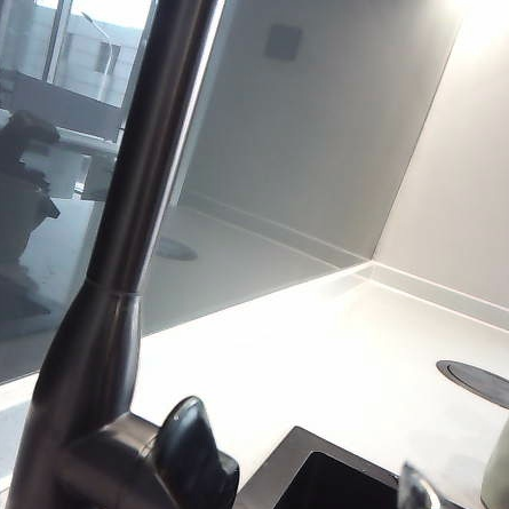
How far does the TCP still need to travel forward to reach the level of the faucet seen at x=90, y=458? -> 3.2 inches.
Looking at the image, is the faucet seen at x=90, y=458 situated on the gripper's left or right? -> Left.
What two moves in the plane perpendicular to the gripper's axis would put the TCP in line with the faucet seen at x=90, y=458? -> 2.1 inches left, 3.3 inches down.
